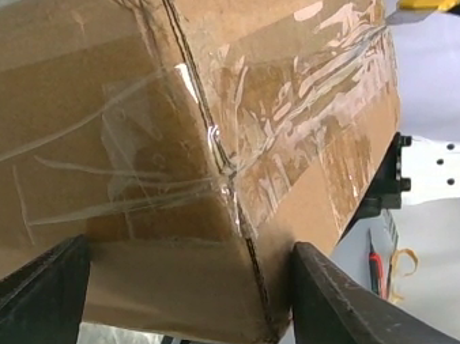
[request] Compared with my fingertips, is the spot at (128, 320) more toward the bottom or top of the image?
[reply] bottom
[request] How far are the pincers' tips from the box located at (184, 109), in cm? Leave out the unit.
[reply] 5
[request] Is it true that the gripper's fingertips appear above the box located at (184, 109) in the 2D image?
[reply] no
